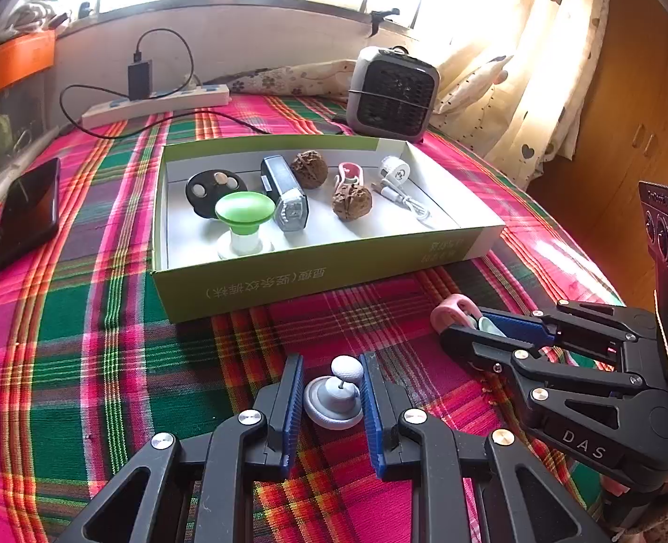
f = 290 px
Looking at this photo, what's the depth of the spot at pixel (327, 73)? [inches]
18.2 inches
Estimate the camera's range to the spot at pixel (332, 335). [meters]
0.144 meters
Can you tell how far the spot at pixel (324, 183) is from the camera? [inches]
9.7 inches
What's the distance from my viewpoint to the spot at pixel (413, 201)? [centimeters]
24.2 centimeters
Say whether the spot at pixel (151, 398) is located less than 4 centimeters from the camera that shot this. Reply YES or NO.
NO
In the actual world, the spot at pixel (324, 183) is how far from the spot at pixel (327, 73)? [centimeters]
37.3 centimeters
